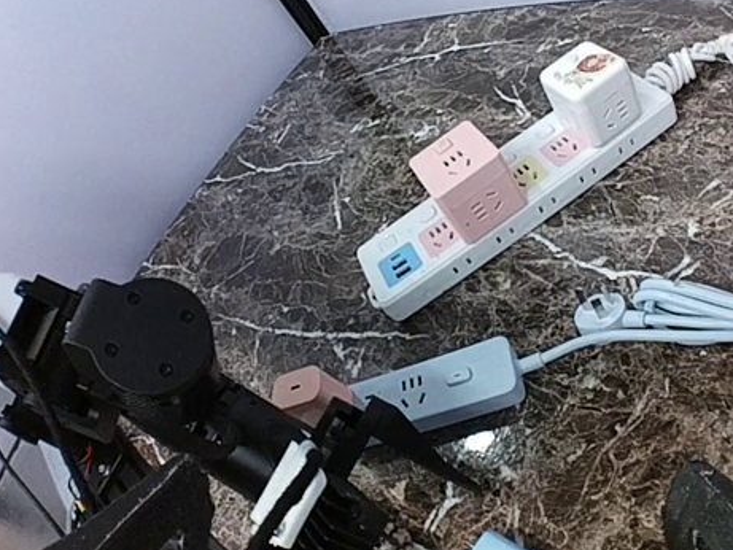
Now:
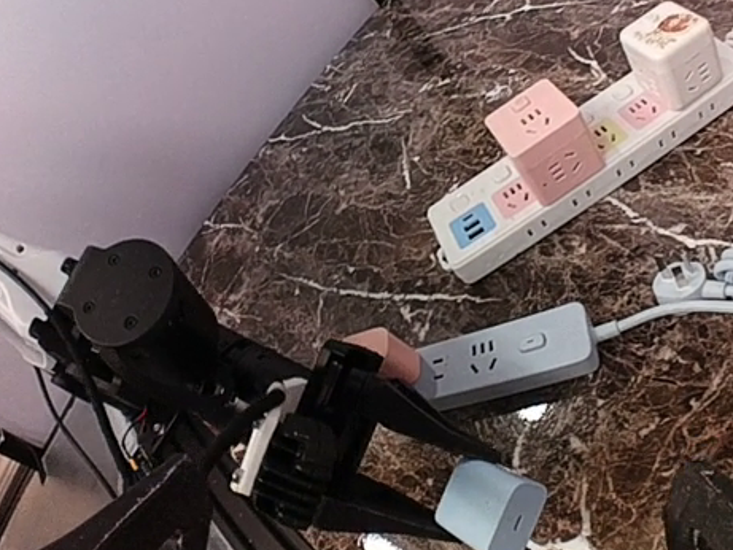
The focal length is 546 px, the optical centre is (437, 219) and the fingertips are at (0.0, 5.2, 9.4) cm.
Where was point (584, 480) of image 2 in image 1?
[516, 507]
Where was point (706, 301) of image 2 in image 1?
[627, 330]
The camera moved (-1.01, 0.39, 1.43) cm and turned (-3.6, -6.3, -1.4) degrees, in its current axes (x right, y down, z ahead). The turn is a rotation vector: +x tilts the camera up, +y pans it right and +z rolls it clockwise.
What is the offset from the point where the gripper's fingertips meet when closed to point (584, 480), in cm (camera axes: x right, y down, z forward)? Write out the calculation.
Same point in image 1: (516, 507)
Lens distortion: too large to triangulate
Estimated depth ≈ 29.8 cm
Right of the camera ≈ 8.9 cm
Down from the camera ≈ 15.9 cm
Offset = (right, down, depth) - fingertips = (8.9, 15.9, 29.8) - (0.0, 5.2, 9.4) = (8.9, 10.7, 20.4) cm
Would the fingertips close on that exact spot? no
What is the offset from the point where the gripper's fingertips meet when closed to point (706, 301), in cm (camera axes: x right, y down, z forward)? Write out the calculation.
Same point in image 1: (627, 330)
Lens distortion: too large to triangulate
Estimated depth ≈ 30.0 cm
Right of the camera ≈ 16.2 cm
Down from the camera ≈ 4.9 cm
Offset = (right, down, depth) - fingertips = (16.2, 4.9, 30.0) - (0.0, 5.2, 9.4) = (16.2, -0.3, 20.6) cm
Would the fingertips close on that exact spot? no
